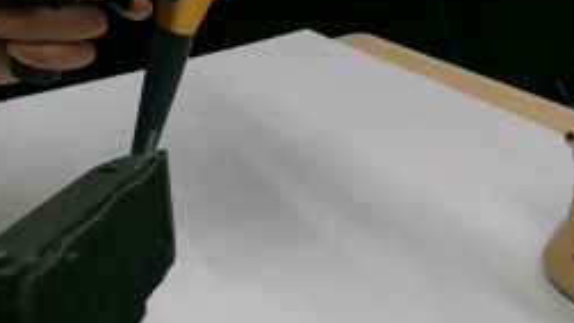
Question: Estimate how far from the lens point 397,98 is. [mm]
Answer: 492

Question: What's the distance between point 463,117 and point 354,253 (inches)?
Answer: 8.4

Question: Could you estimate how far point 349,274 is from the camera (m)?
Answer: 0.298

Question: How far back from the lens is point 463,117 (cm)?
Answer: 45.2

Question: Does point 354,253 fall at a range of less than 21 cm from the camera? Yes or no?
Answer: No.

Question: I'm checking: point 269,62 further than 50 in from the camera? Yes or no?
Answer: No.

